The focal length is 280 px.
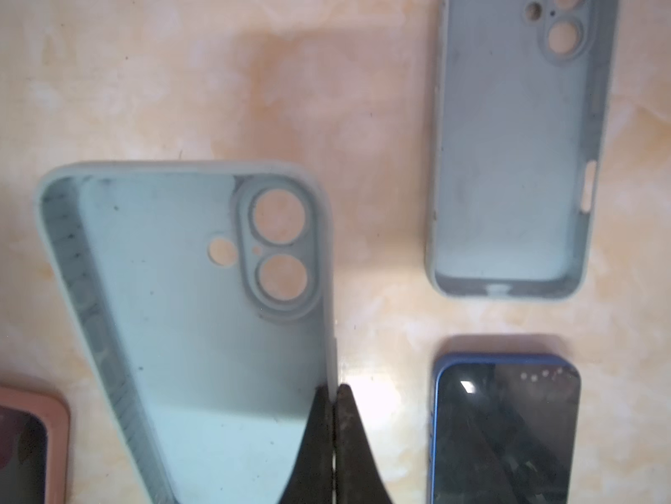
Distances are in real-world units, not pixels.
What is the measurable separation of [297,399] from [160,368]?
1.91 inches

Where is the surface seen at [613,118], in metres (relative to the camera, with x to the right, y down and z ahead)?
(0.134, -0.061, 0.135)

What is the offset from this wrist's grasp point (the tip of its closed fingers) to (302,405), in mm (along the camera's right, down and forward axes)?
(-10, 4, 5)

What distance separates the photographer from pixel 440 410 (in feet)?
0.489

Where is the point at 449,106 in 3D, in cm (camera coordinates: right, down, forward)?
(5.5, -6.5, 13.3)

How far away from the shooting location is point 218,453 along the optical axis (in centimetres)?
11.4

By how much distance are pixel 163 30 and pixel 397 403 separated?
0.216 metres

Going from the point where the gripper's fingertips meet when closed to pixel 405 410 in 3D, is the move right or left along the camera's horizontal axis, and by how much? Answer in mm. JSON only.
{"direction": "right", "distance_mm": 40}

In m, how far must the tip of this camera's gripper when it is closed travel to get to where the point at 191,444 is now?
0.062

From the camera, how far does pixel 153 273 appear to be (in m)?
0.086

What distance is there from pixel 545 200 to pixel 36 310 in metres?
0.276

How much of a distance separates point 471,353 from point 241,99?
0.168 meters

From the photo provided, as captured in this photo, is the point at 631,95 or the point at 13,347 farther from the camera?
the point at 13,347

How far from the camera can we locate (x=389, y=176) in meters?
0.140

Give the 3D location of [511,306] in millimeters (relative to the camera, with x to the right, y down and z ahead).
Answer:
(92, 26, 150)

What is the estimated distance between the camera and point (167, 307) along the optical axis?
0.090 m

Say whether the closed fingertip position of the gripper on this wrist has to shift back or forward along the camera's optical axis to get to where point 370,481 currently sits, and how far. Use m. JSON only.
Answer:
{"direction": "back", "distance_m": 0.036}

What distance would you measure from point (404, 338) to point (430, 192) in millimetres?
73

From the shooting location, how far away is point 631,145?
0.448ft

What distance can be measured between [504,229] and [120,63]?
206 millimetres

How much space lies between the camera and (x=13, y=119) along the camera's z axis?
0.140 meters

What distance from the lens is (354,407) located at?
0.082 meters

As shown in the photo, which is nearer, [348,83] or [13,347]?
[348,83]

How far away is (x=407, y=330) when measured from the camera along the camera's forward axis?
0.153 m
